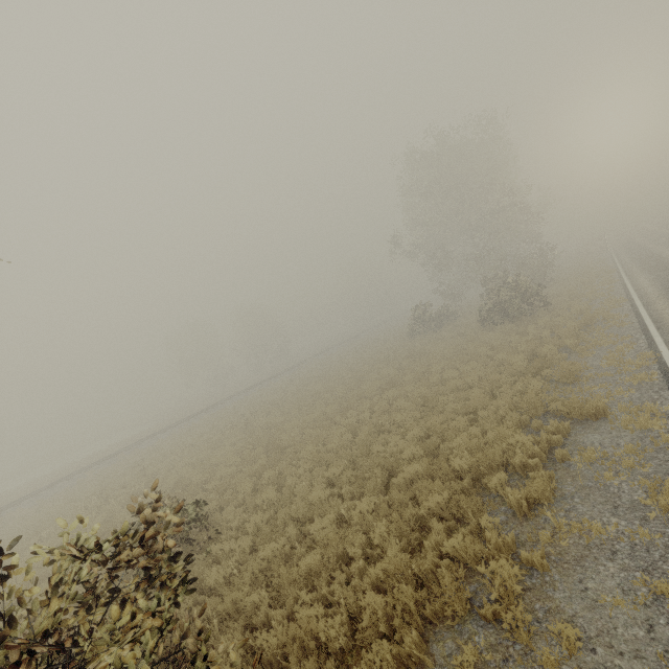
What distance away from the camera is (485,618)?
15.0 feet

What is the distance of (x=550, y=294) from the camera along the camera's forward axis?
25.4 m

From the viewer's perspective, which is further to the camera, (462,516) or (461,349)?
(461,349)

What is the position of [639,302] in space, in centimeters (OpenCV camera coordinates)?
(1401, -147, 1538)

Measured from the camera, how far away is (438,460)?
334 inches

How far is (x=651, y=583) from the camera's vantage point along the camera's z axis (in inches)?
168

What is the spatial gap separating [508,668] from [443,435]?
6.32 m

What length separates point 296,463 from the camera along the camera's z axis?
1287 centimetres

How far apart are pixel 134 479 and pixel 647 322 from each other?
25781mm

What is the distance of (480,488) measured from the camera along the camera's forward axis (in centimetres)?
750

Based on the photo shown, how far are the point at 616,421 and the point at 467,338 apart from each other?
1454 cm

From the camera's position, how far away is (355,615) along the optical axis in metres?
5.64

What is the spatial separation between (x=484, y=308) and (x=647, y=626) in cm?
2116

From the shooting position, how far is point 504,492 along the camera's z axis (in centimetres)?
680

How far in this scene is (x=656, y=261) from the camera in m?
22.2

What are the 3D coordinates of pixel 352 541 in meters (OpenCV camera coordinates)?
(0.39, 4.41, 7.11)

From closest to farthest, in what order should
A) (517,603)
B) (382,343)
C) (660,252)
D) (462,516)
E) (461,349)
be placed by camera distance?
(517,603) < (462,516) < (461,349) < (660,252) < (382,343)

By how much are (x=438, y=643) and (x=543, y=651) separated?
133cm

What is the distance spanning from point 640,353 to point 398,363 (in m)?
12.9

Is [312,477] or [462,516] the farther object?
[312,477]

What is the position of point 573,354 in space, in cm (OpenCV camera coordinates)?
(911, 78, 1276)

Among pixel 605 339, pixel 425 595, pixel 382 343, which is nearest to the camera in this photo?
pixel 425 595

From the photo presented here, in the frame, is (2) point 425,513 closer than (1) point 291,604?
No
